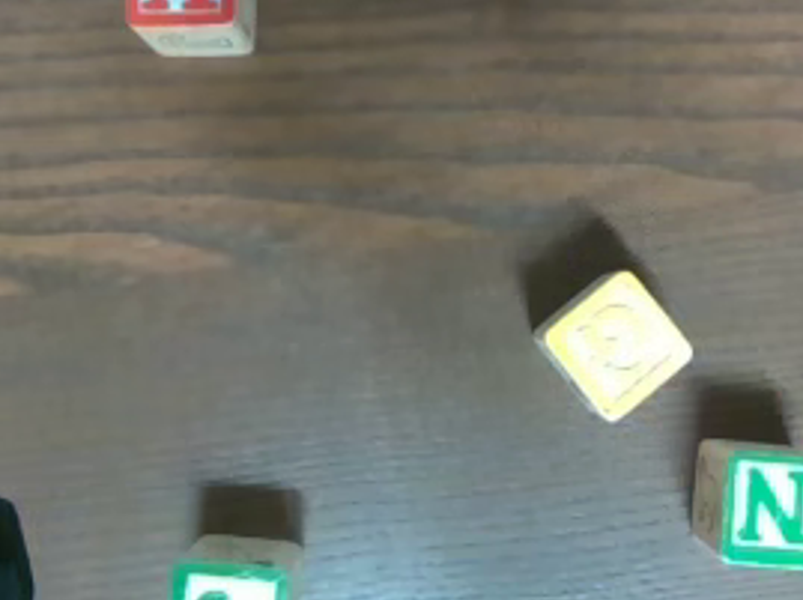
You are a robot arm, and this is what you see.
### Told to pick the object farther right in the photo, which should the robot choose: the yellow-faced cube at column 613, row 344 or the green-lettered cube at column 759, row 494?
the green-lettered cube

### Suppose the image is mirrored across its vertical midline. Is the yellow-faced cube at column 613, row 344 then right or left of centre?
left

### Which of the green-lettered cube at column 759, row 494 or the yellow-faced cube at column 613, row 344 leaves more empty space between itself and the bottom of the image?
the yellow-faced cube

